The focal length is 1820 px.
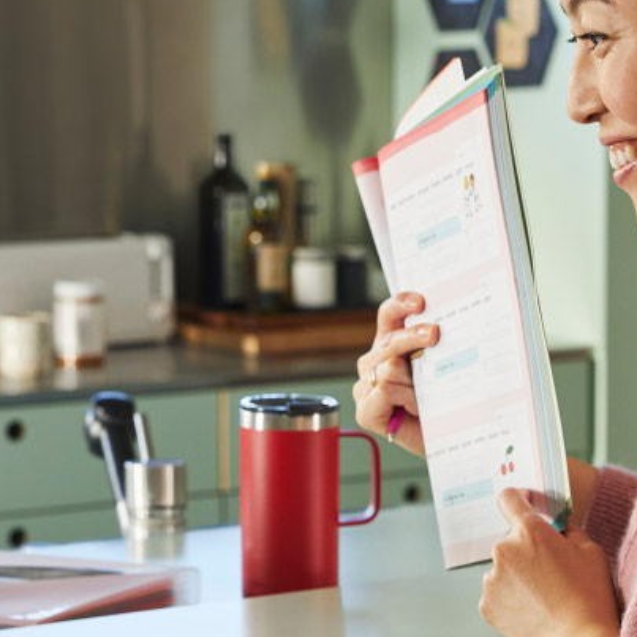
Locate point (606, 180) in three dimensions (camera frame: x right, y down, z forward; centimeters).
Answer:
(55, -26, 347)

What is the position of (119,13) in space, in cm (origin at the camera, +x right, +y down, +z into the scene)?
(-43, -65, 391)

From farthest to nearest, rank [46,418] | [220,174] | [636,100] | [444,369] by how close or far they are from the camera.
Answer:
[220,174], [46,418], [444,369], [636,100]

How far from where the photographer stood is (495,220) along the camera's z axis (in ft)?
4.60

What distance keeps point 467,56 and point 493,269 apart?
2.57m

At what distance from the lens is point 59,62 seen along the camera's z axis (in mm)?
3861

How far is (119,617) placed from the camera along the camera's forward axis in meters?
1.63

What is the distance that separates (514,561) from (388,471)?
2.08m

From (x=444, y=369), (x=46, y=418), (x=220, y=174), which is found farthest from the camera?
(x=220, y=174)

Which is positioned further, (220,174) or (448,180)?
(220,174)

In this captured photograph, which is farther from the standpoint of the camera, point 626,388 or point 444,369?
point 626,388

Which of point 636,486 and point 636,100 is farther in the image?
point 636,486

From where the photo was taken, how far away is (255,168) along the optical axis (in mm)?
4091

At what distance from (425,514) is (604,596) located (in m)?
0.76

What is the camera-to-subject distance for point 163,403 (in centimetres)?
328

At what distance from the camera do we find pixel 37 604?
167 centimetres

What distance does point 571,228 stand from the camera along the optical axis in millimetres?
3611

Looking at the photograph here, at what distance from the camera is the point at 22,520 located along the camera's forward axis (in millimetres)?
3199

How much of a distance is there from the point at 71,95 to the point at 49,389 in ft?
2.91

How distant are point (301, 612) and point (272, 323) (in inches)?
81.6

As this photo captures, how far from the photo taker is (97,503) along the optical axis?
3.27m

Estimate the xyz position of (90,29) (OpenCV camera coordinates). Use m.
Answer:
(-0.48, -0.62, 3.88)

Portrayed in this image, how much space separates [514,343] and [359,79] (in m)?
2.80
